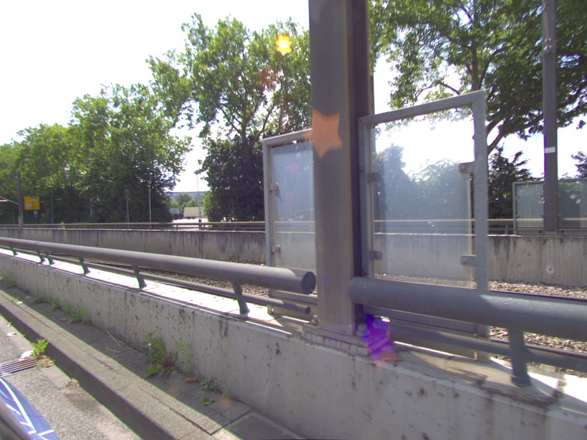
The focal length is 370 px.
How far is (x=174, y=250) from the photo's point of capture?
19.1 metres

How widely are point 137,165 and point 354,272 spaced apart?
37.7 m

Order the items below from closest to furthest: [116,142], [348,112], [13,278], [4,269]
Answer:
[348,112]
[13,278]
[4,269]
[116,142]

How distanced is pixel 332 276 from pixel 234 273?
3.85 metres

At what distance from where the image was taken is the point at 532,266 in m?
8.50

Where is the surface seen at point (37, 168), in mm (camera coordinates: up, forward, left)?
(8155, 60620, 41274)

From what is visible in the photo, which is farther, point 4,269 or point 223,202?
point 223,202

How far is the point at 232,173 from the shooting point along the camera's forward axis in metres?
30.4

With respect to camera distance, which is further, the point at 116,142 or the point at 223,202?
the point at 116,142

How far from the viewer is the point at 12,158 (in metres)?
68.9

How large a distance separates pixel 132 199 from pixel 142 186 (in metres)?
3.03

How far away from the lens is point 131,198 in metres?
45.2

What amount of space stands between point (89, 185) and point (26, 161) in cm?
1339

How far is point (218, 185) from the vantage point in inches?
1284

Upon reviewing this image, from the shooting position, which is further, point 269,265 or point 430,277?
point 269,265

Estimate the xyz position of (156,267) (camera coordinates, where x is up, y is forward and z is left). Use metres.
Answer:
(-2.06, 16.69, 6.14)

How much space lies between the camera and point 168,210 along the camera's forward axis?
4535 cm

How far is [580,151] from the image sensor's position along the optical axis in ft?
54.6

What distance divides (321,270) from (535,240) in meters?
6.38

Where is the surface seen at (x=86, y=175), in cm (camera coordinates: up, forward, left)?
(605, 5233, 2899)

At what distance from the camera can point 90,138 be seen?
43.5 metres

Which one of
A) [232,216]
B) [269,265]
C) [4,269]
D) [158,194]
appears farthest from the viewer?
[158,194]

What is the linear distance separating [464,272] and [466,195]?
1153 centimetres
